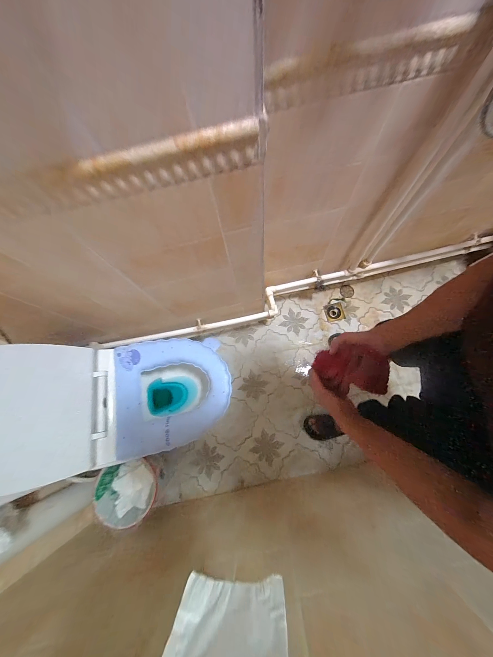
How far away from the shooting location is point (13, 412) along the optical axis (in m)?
0.531

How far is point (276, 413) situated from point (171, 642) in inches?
32.71

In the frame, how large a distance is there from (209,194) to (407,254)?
1.131 meters

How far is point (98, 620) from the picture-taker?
0.497 meters

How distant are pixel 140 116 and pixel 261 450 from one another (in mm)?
1172

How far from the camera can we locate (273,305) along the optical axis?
1009mm

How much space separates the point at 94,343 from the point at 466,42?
1.366 metres

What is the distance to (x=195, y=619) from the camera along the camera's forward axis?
0.985ft

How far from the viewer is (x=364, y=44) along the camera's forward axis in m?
0.347

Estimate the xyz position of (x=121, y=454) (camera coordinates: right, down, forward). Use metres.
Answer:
(-0.400, 0.402, 0.685)

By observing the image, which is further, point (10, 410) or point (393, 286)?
point (393, 286)

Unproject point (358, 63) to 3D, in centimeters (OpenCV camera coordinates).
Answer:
(19.2, -45.6, 36.8)

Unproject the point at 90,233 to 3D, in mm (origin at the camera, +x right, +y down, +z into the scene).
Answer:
(-327, -198, 448)

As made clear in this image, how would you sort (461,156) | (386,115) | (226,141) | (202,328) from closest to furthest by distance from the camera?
(226,141) → (386,115) → (461,156) → (202,328)

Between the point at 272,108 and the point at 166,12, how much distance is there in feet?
0.753

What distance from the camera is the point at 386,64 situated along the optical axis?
38.2 cm

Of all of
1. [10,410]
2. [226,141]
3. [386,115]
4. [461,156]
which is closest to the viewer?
[226,141]

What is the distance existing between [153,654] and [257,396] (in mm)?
780

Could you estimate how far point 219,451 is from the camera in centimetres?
103.8

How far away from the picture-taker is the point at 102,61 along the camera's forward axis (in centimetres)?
29.1

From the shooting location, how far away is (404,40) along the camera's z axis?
14.12 inches

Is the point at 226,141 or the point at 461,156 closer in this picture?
the point at 226,141

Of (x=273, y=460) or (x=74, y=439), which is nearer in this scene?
(x=74, y=439)
